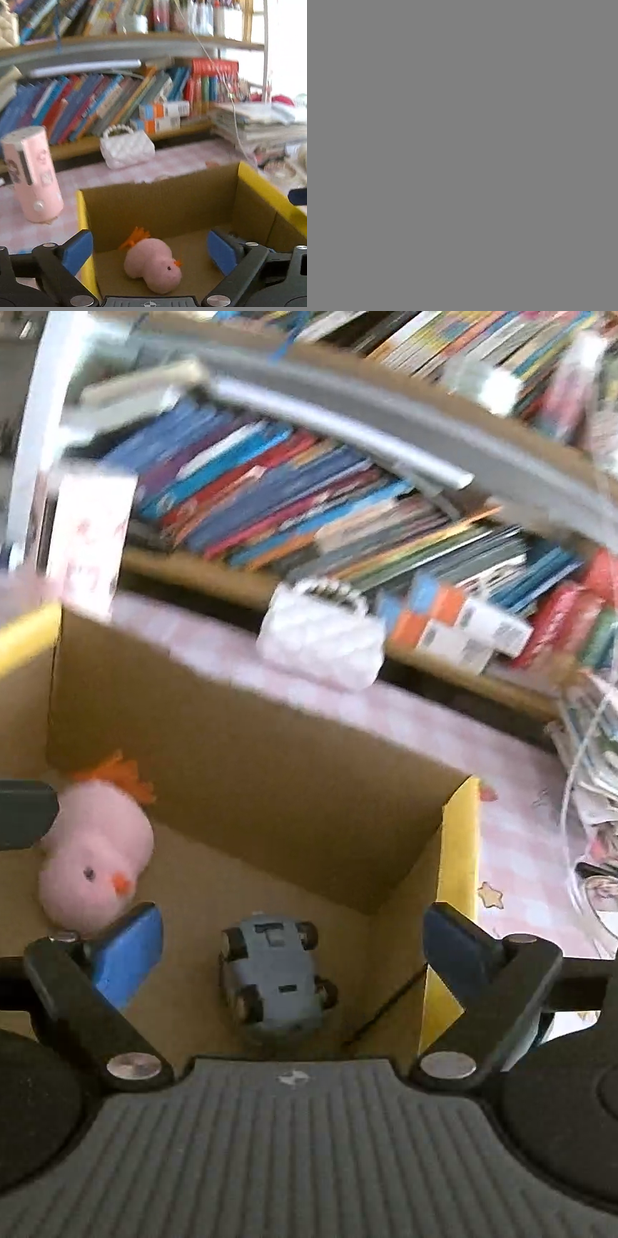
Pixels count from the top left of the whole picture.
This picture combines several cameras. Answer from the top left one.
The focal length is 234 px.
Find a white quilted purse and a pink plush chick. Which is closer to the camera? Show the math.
White quilted purse: at (127, 148), depth ≈ 55.7 cm
Pink plush chick: at (154, 266), depth ≈ 26.4 cm
Depths: 26.4 < 55.7
Closer to the camera: pink plush chick
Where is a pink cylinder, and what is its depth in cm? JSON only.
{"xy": [33, 177], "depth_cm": 35.0}
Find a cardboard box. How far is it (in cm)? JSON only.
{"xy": [160, 202], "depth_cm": 31.4}
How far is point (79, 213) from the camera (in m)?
0.238
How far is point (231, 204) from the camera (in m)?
0.358
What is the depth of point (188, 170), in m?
0.550
